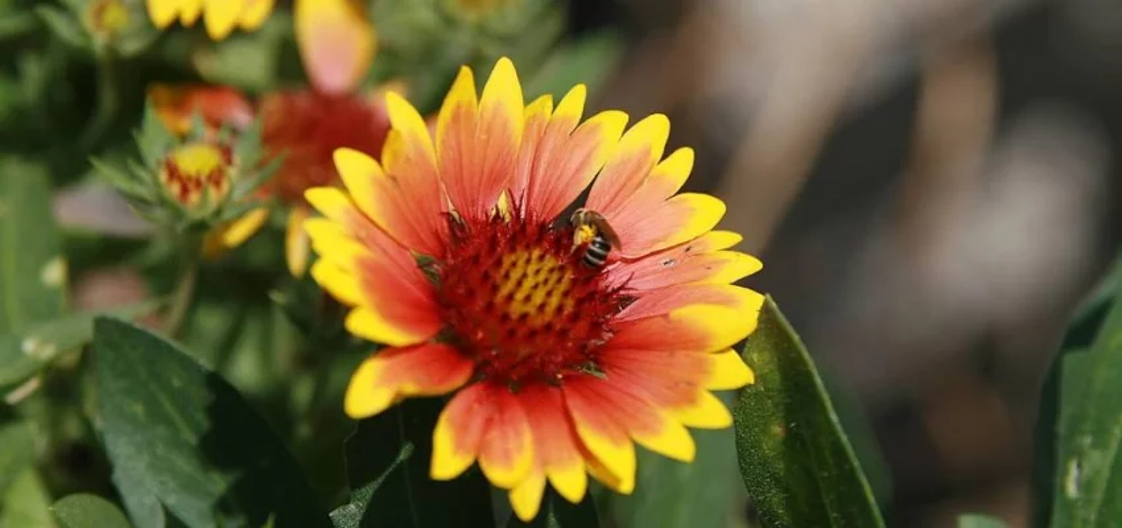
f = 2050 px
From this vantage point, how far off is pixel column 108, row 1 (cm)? approx. 34.0 cm
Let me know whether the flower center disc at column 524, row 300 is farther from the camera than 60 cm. nope
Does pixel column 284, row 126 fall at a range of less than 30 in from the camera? yep
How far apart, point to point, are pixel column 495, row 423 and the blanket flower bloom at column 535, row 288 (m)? approx. 0.031 m
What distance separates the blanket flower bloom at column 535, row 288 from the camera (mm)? approx. 286 mm
